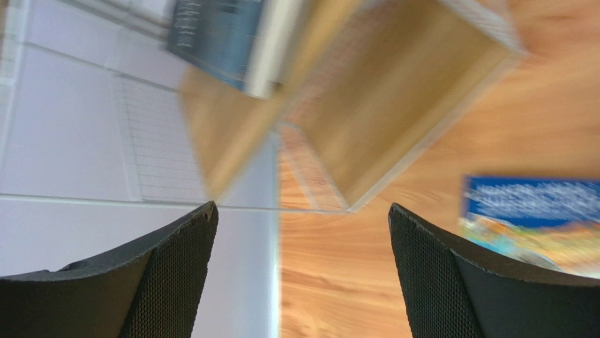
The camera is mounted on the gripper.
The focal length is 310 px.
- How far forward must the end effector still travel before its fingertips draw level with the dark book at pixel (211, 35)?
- 18.4cm
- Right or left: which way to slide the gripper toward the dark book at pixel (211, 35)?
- left
